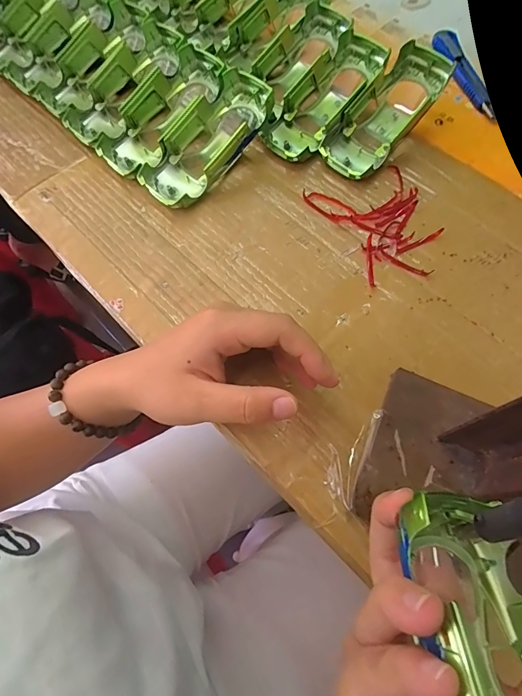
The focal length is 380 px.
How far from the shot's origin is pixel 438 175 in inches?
13.24

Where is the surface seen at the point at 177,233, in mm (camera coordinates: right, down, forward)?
(-70, -96, 320)

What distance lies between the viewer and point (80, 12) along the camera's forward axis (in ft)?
1.29

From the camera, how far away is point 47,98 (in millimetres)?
377

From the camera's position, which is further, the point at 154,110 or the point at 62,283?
the point at 62,283

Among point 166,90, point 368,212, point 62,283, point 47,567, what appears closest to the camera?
point 47,567

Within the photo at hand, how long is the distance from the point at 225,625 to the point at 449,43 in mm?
644

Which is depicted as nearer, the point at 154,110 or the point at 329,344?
the point at 329,344

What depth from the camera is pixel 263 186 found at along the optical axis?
338 mm

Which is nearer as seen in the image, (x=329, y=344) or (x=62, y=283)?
(x=329, y=344)

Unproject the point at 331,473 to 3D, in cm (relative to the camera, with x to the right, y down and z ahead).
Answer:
(4.5, 7.9, 23.9)

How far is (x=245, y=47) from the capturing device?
0.40 m

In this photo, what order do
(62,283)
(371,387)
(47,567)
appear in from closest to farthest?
(47,567)
(371,387)
(62,283)

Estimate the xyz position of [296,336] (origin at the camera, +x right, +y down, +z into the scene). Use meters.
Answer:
(0.019, -0.006, 0.206)

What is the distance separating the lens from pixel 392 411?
9.69 inches

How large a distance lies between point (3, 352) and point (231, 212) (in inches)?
17.45

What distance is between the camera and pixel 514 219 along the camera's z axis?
318mm

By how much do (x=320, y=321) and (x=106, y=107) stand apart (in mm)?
298

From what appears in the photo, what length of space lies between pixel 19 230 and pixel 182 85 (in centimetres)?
58.0

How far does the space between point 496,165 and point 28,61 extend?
0.47 m

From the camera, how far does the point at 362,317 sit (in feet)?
0.94

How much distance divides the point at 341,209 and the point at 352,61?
0.520 ft

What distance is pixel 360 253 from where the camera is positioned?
0.30m
